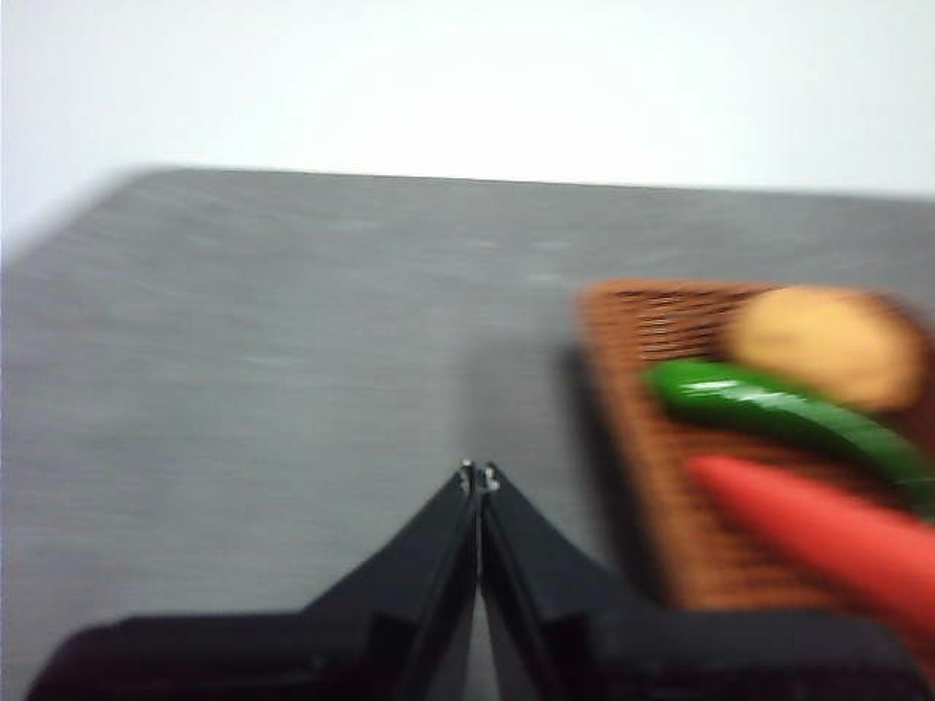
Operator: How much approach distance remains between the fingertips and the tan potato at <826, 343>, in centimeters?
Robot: 19.8cm
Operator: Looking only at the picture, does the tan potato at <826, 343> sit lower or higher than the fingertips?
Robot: higher
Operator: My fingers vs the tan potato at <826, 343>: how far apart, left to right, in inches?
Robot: right by 6.8in
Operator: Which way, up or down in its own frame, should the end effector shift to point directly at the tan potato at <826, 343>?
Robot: down
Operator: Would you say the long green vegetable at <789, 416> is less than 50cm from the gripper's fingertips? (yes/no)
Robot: yes
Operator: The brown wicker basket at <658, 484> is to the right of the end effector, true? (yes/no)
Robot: yes
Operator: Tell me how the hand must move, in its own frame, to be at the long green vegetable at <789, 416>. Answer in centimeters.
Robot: right by 15.4cm, down by 7.4cm, forward by 18.2cm
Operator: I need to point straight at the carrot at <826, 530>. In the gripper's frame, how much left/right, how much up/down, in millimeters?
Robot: right by 139mm, down by 89mm
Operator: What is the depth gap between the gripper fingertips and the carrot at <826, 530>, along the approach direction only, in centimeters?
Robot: 11.0cm
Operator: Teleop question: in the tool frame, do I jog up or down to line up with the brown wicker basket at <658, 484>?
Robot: down
